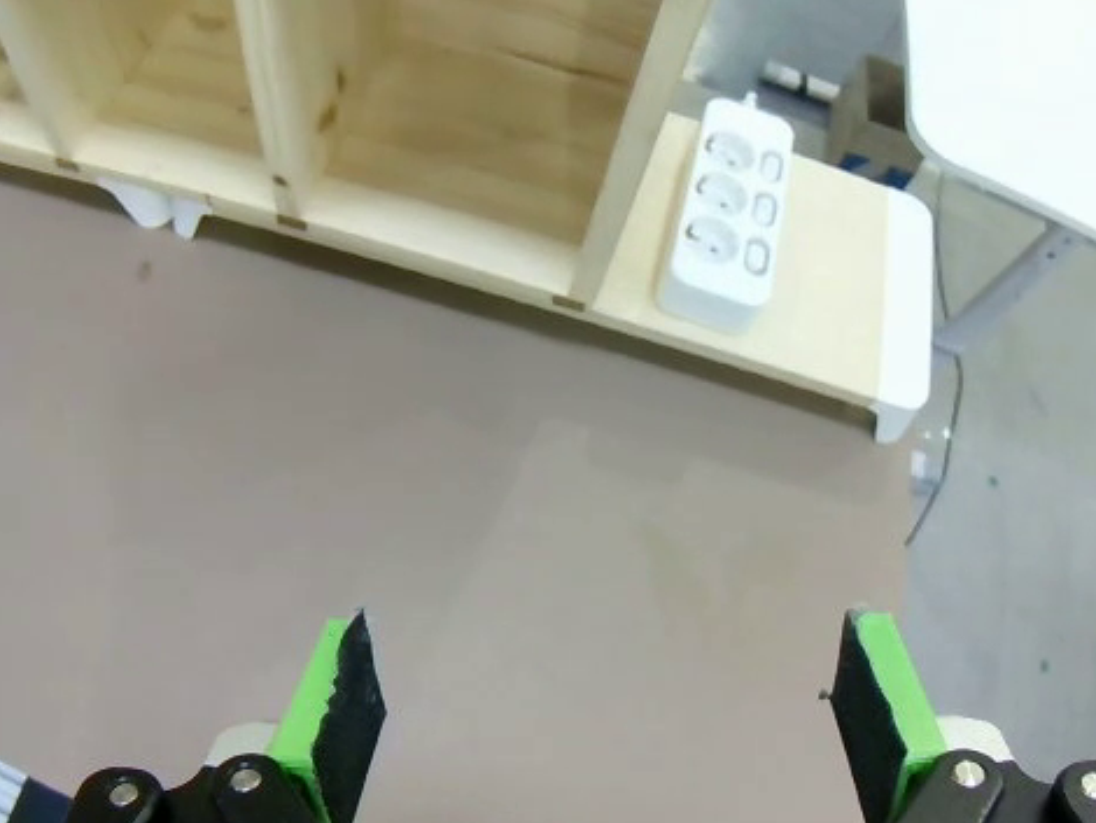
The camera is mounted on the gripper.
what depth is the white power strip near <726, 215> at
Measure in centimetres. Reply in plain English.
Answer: From the lens, the white power strip near <726, 215> is about 55 centimetres away.
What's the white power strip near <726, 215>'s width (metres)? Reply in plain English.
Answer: The physical width of the white power strip near <726, 215> comes out to 0.07 metres.
